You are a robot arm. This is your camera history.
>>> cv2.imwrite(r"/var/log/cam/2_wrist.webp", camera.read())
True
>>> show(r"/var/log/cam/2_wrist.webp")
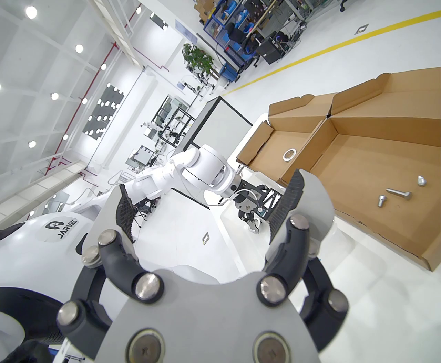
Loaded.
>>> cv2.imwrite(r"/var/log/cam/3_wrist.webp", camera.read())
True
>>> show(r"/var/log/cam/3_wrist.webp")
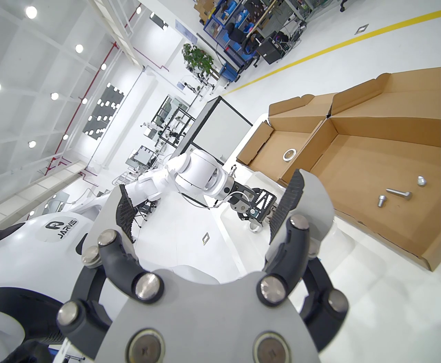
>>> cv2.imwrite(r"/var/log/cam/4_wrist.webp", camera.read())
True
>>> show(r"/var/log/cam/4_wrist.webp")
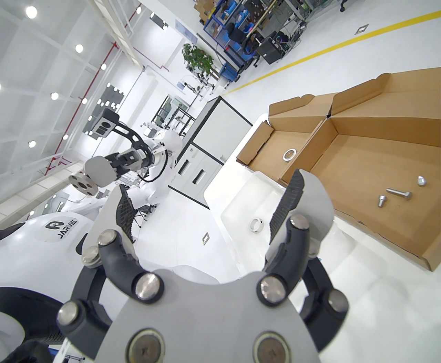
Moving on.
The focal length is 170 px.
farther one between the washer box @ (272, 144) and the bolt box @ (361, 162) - The washer box.
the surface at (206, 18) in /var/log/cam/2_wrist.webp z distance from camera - 3.91 m.
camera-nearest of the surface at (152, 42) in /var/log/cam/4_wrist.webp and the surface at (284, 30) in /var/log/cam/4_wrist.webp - The surface at (284, 30) in /var/log/cam/4_wrist.webp.
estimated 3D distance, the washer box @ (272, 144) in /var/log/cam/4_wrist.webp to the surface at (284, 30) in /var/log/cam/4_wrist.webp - 4.47 m.
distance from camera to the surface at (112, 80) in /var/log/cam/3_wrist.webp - 5.14 m.
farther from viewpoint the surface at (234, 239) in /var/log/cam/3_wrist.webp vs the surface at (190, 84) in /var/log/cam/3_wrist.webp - The surface at (190, 84) in /var/log/cam/3_wrist.webp.
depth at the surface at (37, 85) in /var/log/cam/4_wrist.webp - 3.23 m.
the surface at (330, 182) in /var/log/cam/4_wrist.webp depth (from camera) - 0.40 m.
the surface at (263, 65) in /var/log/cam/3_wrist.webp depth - 4.01 m.
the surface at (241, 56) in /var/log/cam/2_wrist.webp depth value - 4.65 m.
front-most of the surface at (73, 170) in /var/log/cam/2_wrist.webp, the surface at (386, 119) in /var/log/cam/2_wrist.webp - The surface at (386, 119) in /var/log/cam/2_wrist.webp.
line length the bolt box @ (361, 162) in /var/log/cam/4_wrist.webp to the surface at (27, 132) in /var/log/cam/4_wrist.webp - 5.83 m.
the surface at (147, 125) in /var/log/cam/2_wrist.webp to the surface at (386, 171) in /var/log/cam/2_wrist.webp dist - 5.91 m.
